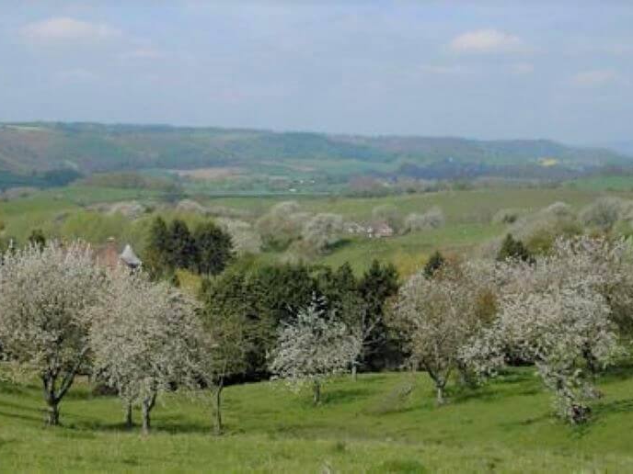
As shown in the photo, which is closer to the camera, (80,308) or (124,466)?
(124,466)

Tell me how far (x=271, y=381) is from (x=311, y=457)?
167 ft

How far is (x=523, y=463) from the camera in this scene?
952 inches

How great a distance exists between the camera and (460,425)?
52.4m

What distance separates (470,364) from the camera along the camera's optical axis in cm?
6239

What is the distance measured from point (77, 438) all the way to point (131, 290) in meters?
18.7

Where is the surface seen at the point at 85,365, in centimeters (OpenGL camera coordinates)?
(-1132, -630, -4618)

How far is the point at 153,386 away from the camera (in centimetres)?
4570

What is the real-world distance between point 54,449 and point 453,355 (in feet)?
129

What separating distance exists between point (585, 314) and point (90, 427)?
2601 centimetres

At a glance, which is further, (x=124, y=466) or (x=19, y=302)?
(x=19, y=302)

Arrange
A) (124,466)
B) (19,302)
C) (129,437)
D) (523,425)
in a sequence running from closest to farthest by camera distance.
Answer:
(124,466) → (129,437) → (19,302) → (523,425)

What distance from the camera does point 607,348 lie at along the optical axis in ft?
174

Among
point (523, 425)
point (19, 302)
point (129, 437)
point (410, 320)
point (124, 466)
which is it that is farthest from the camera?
point (410, 320)

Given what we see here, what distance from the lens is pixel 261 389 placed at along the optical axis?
241 feet

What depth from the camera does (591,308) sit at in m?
51.6

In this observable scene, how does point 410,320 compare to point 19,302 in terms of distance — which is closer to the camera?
point 19,302

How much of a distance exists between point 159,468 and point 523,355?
122 feet

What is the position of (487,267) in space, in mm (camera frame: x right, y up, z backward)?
(13284, -2414, -76473)

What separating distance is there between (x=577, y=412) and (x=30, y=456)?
108 feet

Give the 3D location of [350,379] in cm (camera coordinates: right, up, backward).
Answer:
(259, -1118, -7540)

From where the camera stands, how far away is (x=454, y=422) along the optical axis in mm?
53724

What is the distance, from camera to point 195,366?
47.0 meters
